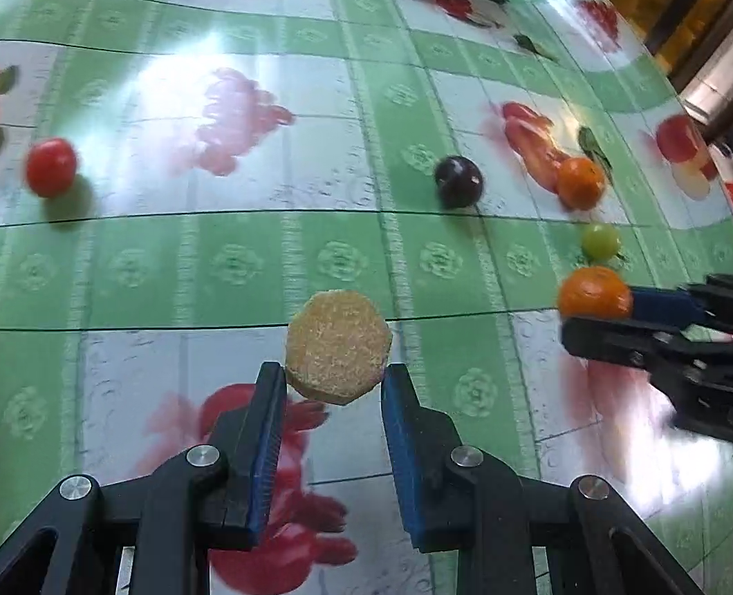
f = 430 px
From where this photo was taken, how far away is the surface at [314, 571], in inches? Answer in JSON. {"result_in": 5.6}
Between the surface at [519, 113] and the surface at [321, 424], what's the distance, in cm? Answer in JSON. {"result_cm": 26.8}
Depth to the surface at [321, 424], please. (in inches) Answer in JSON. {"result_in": 6.6}
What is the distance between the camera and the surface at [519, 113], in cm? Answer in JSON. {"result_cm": 29.4}
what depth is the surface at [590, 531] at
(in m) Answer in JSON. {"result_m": 0.059}
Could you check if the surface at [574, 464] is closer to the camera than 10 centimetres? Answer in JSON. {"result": false}
